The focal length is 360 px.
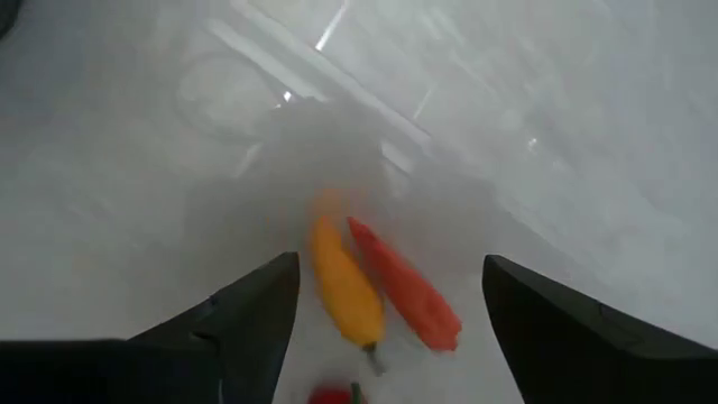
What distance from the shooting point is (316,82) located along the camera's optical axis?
11.9 centimetres

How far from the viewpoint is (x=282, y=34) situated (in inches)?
4.56

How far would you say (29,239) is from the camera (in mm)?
119

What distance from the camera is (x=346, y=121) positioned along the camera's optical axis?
0.401 ft

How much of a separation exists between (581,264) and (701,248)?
1.98 inches

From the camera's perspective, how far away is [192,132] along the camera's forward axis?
11.9 cm

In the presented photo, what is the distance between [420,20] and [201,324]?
0.11m

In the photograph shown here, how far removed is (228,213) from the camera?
0.12 meters

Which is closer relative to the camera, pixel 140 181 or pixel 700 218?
pixel 140 181

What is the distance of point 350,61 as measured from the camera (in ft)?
0.39

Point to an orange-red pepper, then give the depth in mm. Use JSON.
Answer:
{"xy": [410, 302], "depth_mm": 121}

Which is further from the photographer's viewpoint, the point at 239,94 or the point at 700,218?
the point at 700,218

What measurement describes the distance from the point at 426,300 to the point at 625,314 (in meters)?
0.06

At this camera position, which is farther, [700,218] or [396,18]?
[700,218]

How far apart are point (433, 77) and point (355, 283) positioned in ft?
0.24

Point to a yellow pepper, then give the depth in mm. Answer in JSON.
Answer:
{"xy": [341, 288], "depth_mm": 112}

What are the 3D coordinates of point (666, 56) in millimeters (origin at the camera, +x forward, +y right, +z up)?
(129, 110, 53)

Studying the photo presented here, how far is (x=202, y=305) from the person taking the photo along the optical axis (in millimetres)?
71

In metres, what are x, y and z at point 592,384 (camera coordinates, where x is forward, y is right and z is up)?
(0.064, 0.041, -0.032)
